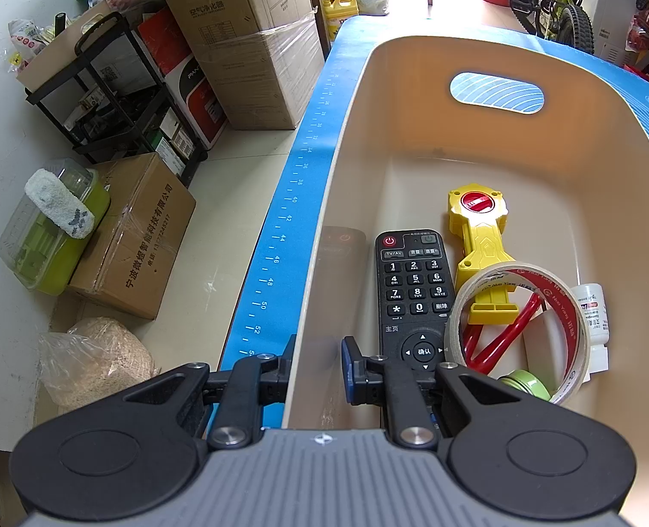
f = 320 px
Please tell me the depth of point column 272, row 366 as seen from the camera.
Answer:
I'd estimate 3.9 inches.
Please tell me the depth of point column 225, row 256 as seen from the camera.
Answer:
I'd estimate 31.3 inches.
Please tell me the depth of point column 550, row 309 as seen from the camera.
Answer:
I'd estimate 6.1 inches.
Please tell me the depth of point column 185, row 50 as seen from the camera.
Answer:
I'd estimate 28.1 inches.
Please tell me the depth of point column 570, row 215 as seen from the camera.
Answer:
I'd estimate 8.5 inches.
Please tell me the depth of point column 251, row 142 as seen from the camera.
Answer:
I'd estimate 38.2 inches.
